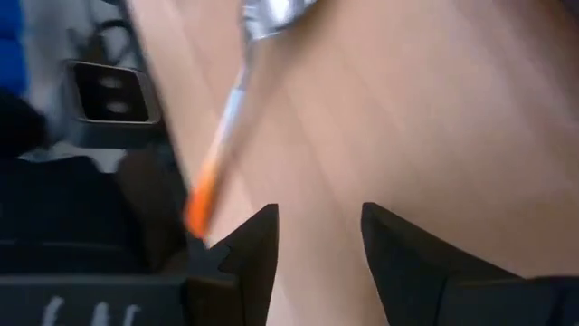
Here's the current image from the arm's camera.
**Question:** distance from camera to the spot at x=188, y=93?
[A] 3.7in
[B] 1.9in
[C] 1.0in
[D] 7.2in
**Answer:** [D] 7.2in

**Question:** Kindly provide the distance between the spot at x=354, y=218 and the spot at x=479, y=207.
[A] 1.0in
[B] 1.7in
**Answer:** [B] 1.7in

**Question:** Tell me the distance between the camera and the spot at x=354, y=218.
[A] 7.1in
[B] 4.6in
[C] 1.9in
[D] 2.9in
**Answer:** [B] 4.6in

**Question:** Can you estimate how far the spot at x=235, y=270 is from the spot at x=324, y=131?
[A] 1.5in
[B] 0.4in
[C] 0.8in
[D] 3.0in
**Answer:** [D] 3.0in

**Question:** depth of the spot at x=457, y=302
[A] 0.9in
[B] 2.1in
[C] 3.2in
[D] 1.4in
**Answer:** [B] 2.1in

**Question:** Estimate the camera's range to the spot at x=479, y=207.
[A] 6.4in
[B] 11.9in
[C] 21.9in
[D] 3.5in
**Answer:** [D] 3.5in

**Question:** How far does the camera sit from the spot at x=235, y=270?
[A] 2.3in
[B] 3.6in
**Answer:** [A] 2.3in

